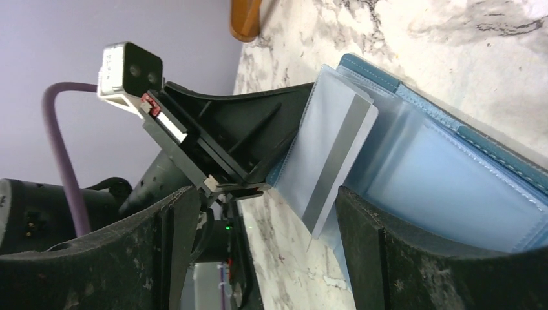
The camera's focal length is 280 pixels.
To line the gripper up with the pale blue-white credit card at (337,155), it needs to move 3.7 centimetres right.
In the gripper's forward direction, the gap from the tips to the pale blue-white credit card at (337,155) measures 1.3 centimetres.
